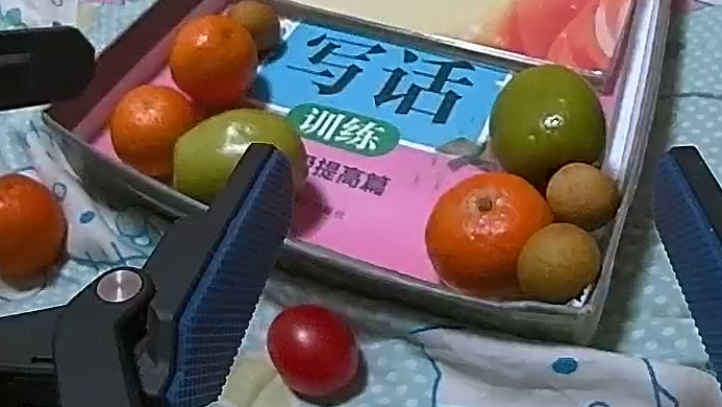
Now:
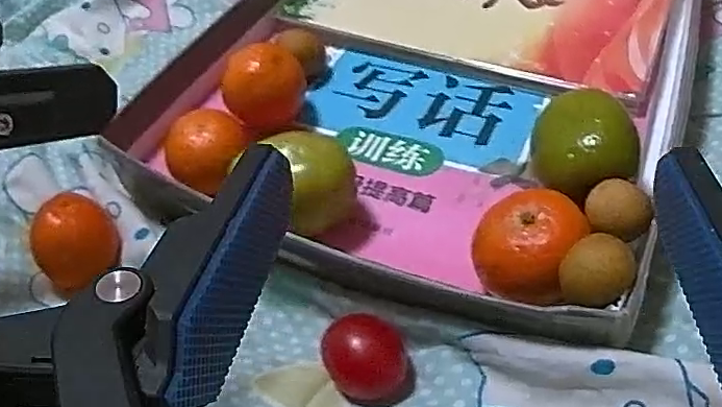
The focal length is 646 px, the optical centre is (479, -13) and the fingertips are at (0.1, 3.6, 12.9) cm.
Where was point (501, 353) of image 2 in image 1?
[456, 349]
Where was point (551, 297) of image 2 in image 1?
[509, 291]
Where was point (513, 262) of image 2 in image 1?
[469, 251]
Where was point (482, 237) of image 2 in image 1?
[437, 223]
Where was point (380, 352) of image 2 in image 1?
[329, 345]
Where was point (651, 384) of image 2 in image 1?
[616, 385]
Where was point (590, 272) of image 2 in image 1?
[551, 265]
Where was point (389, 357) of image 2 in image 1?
[338, 351]
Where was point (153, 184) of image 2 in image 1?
[99, 164]
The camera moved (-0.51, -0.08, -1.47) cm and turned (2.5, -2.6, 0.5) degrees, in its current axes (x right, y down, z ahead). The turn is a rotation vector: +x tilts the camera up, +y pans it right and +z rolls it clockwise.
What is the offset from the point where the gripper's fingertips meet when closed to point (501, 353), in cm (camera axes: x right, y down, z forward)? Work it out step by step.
Same point in image 1: (456, 349)
Lens distortion: too large to triangulate
Depth ≈ 17.5 cm
Right of the camera ≈ 0.7 cm
Down from the camera ≈ 11.2 cm
Offset = (right, down, depth) - fingertips = (0.7, 11.2, 17.5) - (0.1, 3.6, 12.9) = (0.6, 7.6, 4.6) cm
Would closing now pinch that exact spot? no
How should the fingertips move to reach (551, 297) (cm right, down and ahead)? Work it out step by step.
Same point in image 1: (509, 291)
Lens distortion: too large to triangulate
Depth ≈ 18.6 cm
Right of the camera ≈ 2.3 cm
Down from the camera ≈ 9.8 cm
Offset = (right, down, depth) - fingertips = (2.3, 9.8, 18.6) - (0.1, 3.6, 12.9) = (2.2, 6.2, 5.7) cm
Would closing now pinch that exact spot? no
